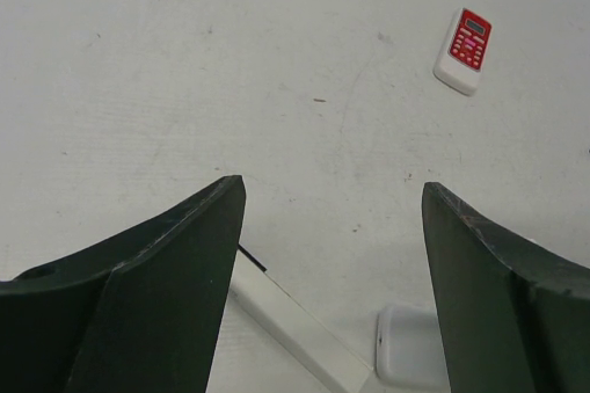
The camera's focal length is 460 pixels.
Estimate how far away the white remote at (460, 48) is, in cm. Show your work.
Real size ~ 5.0 cm
Opposite edges: (444, 42), (482, 58)
Size in pixels = sqrt((482 - 444)**2 + (58 - 42)**2) = 41 px
Distance = focal length * real size / size in pixels = 460 * 5.0 / 41 = 56.1 cm
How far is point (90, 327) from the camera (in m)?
0.065
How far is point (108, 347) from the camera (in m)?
0.069
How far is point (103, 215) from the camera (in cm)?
32.0
